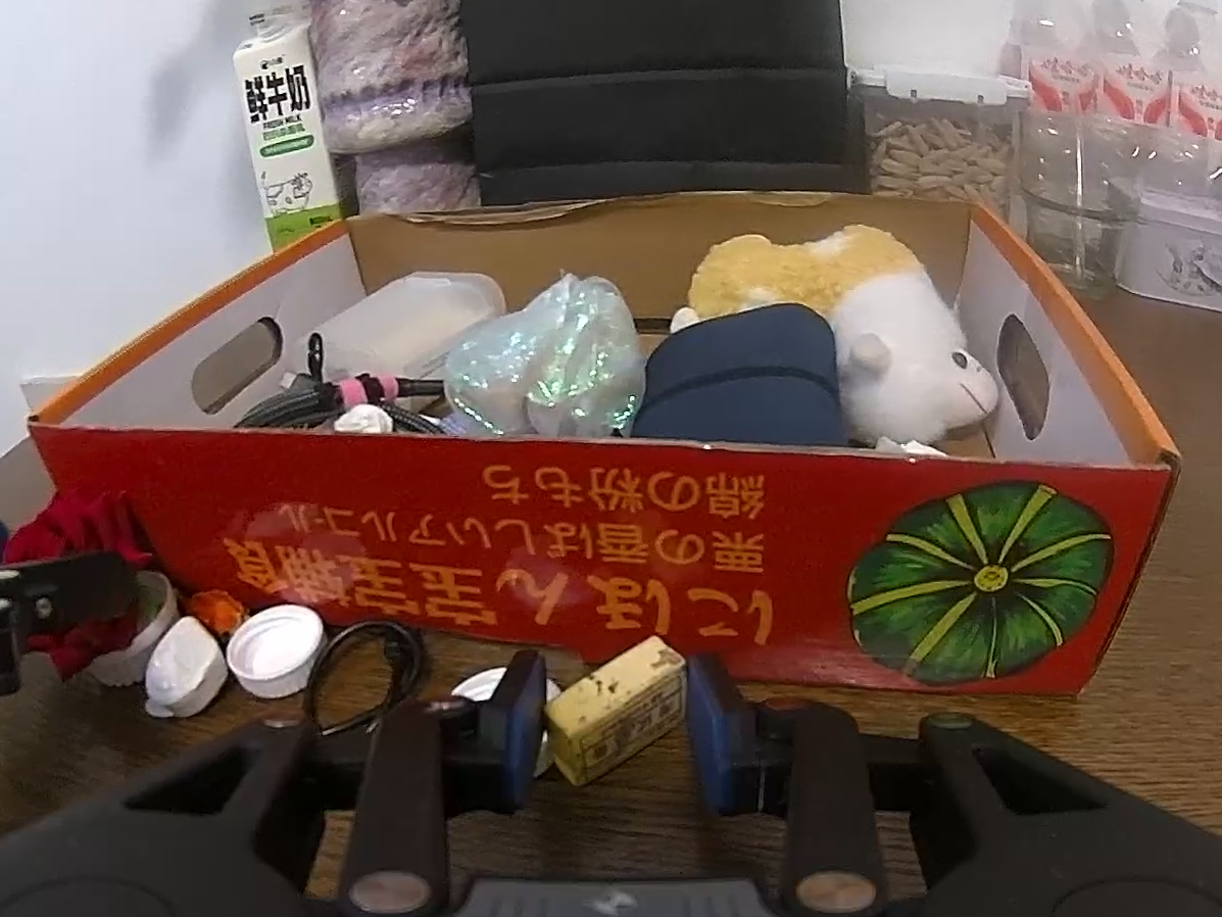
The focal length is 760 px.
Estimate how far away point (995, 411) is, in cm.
25.7
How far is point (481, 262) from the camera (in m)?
0.383
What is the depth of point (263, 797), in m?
0.068
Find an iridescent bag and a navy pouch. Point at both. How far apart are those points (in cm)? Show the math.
Iridescent bag: at (552, 368), depth ≈ 23.8 cm
Navy pouch: at (745, 384), depth ≈ 23.3 cm
Gap across the image ≈ 6.1 cm
Depth gap = 23.8 - 23.3 = 0.5 cm
Straight-line distance = √(gap across the image² + depth gap²) = √(6.1² + 0.5²) = 6.1 cm
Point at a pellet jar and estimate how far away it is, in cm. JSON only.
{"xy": [934, 142], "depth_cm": 41.6}
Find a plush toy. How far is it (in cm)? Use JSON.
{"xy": [901, 336], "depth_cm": 24.7}
